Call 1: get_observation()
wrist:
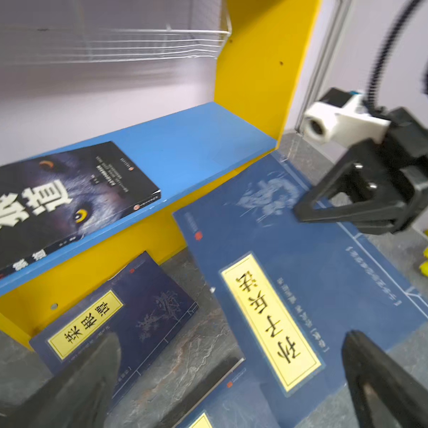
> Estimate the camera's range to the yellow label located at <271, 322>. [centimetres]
approximately 18.3 centimeters
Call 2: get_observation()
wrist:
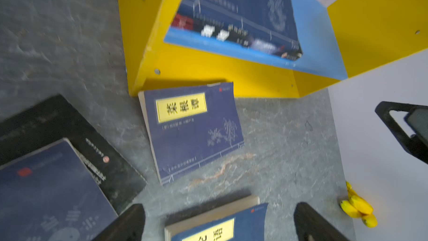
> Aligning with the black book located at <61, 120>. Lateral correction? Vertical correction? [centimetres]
left by 17.3 centimeters, then up by 1.0 centimeters
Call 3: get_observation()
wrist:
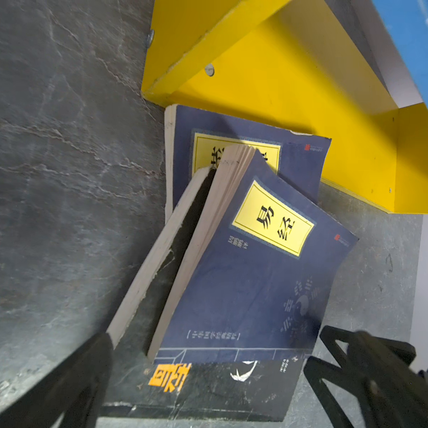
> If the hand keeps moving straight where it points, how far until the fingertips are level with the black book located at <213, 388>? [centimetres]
approximately 4.5 centimeters
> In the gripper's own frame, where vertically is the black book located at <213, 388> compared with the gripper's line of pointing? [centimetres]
down by 10.7 centimeters
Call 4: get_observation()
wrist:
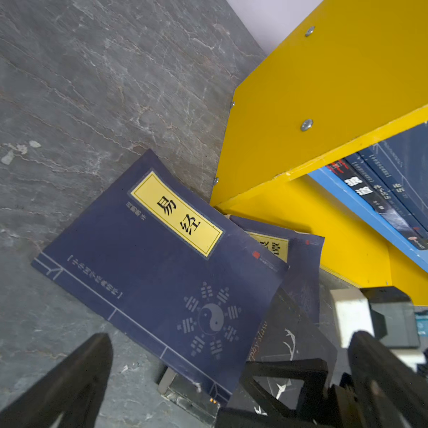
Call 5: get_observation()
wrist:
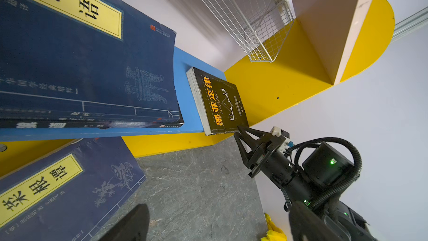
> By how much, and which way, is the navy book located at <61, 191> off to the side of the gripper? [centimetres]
left by 21.5 centimeters
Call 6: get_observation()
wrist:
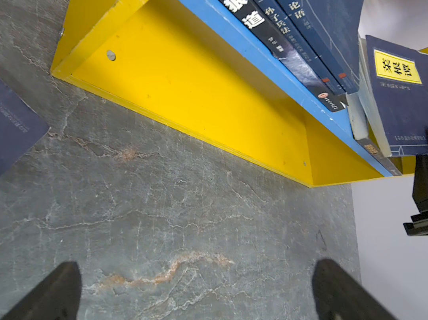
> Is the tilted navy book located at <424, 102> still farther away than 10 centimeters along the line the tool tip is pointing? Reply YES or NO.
YES
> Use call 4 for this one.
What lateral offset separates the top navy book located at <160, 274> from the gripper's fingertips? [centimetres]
left by 5.6 centimeters
